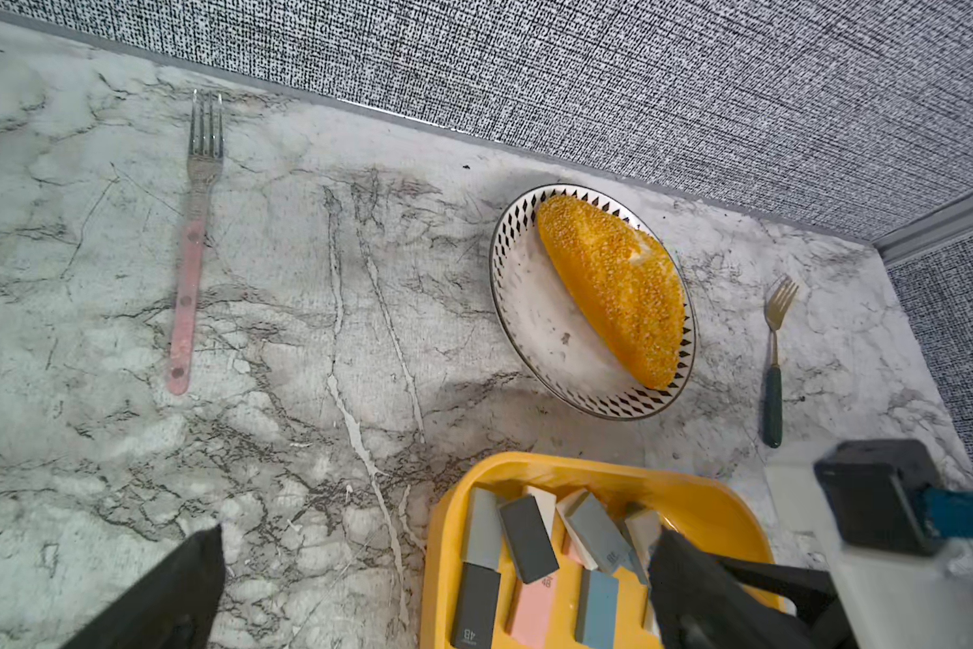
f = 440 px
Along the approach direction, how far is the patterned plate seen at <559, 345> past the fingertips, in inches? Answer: Approximately 9.9 inches.
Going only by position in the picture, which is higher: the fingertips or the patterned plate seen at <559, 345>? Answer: The patterned plate seen at <559, 345>.
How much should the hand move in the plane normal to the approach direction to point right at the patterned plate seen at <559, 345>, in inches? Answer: 4.4 inches right, then 4.3 inches down.
